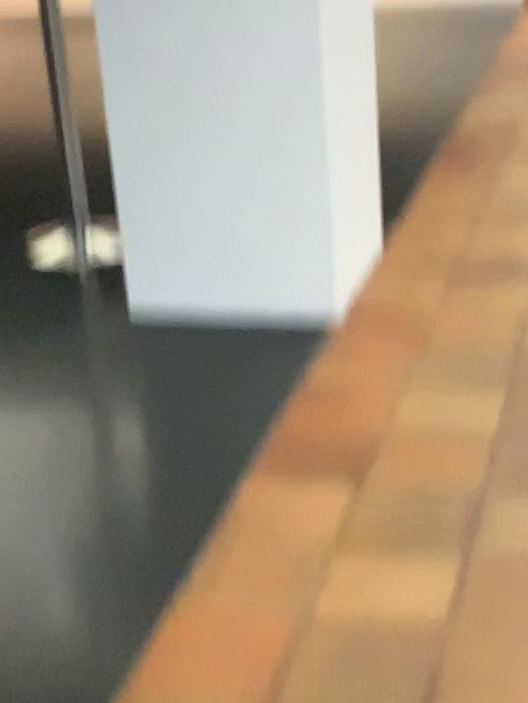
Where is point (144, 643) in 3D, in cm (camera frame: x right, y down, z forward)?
(-21, 52, 255)

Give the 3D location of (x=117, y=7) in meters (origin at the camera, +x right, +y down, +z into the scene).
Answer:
(-0.36, -0.85, 3.57)

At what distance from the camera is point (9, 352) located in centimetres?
402

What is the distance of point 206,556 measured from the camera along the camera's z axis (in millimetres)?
2839

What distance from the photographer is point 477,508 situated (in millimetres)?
2917

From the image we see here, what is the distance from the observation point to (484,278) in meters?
4.23

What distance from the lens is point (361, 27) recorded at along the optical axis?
408 centimetres

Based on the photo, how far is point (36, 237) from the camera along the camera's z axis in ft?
15.8

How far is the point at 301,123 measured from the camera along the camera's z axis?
353 centimetres

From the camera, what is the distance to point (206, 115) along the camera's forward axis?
359cm

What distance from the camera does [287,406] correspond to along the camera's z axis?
11.5ft
